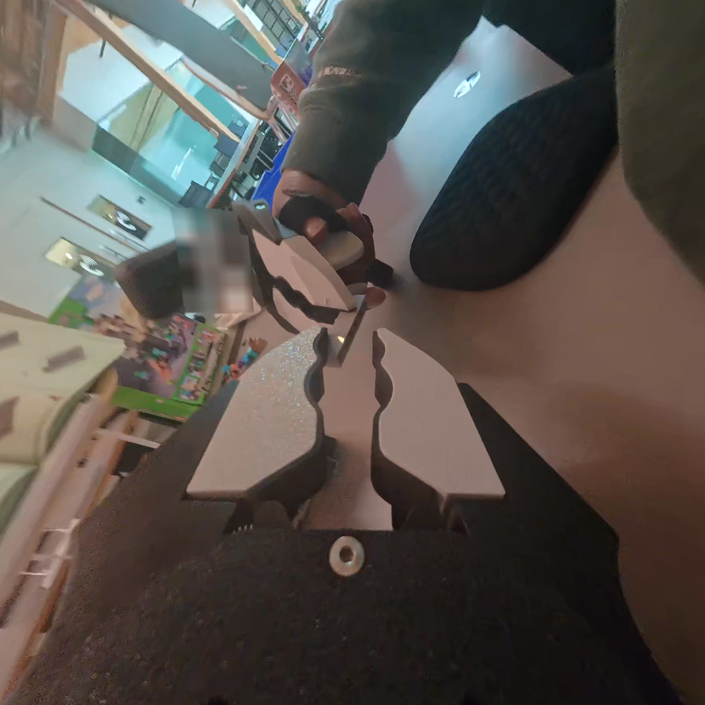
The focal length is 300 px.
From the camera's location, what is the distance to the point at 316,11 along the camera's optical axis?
3.313 metres

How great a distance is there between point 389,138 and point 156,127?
6.604 m

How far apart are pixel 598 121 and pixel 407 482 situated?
0.264 meters

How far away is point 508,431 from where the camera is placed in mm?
78

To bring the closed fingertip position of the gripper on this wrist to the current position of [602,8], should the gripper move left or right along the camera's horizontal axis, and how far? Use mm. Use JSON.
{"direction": "right", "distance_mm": 359}

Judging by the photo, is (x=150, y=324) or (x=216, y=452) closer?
(x=216, y=452)

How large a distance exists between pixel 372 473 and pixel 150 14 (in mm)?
1258

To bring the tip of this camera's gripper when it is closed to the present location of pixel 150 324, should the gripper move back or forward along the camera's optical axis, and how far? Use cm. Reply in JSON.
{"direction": "forward", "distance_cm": 43.5}

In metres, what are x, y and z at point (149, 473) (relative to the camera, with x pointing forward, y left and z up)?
(0.065, 0.045, -0.027)

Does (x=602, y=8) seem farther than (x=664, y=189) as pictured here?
Yes

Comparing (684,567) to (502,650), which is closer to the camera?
(502,650)

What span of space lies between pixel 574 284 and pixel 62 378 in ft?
1.779

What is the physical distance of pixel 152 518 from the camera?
57 millimetres

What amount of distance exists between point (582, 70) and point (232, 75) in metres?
0.894

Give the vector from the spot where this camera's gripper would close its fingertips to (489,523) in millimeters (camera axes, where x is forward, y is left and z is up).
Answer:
(-86, -28, -43)

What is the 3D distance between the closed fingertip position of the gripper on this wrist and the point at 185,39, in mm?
1152

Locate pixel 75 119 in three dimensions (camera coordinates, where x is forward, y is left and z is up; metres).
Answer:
(4.423, 4.143, 3.489)

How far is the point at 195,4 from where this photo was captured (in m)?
4.906

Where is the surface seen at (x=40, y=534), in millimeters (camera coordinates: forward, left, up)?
(329, 347, -202)

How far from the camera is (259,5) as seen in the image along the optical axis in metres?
4.442

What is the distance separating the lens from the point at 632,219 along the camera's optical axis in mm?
171

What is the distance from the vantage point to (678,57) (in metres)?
0.112

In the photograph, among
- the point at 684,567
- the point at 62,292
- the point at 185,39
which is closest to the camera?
the point at 684,567

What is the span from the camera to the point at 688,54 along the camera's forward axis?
0.356 feet

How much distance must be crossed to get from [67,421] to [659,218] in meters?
0.574

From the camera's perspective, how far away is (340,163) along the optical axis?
25.2cm

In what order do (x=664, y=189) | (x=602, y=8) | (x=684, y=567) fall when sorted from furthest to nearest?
(x=602, y=8) → (x=664, y=189) → (x=684, y=567)
